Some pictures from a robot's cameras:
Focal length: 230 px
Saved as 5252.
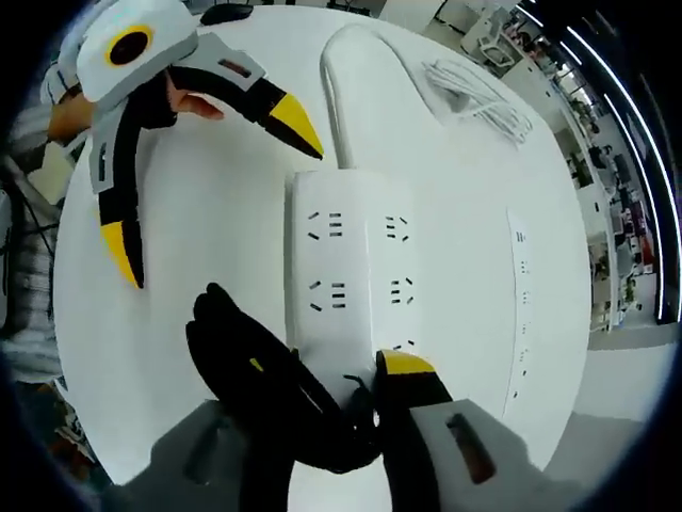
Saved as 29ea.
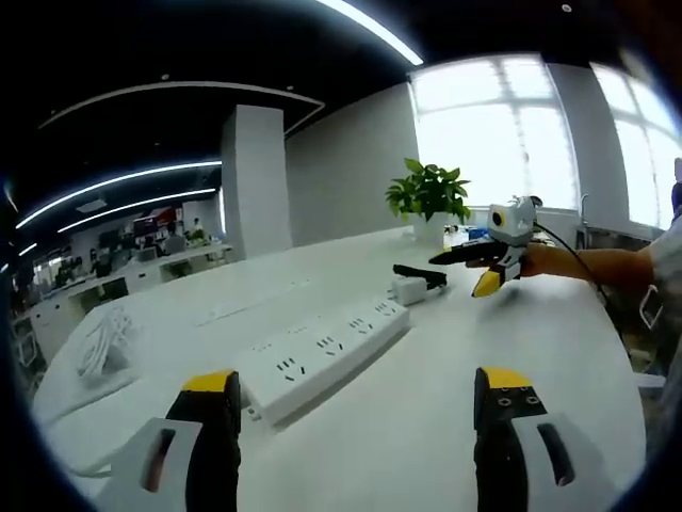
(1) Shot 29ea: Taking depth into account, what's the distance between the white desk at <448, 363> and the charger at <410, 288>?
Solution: About 6 inches.
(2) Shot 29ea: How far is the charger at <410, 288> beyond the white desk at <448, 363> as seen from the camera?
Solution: About 6 inches.
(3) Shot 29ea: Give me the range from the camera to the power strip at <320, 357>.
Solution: About 7 inches.
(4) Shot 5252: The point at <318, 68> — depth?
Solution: About 9 inches.
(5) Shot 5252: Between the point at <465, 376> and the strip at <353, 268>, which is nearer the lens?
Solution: The strip at <353, 268>.
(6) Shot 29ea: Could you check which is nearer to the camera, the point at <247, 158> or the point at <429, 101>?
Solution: The point at <429, 101>.
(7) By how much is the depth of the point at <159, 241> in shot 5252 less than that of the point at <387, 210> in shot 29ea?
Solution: 94 inches.
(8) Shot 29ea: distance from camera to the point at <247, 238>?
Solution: About 95 inches.
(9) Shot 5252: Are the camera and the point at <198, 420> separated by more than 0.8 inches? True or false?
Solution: True.
